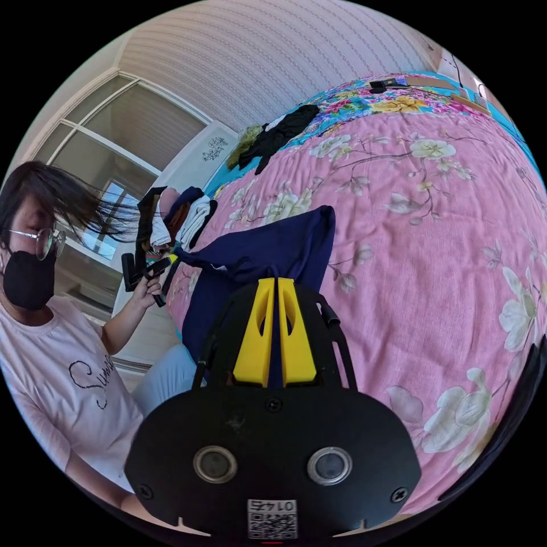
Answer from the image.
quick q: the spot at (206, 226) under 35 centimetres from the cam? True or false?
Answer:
false
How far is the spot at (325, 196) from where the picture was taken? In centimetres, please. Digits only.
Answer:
29.5
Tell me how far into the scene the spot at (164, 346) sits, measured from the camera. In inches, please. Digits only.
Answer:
57.0
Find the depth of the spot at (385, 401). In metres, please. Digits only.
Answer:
0.115
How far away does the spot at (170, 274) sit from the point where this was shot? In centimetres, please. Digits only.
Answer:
92.4
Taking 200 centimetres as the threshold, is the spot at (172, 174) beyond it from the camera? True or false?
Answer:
false
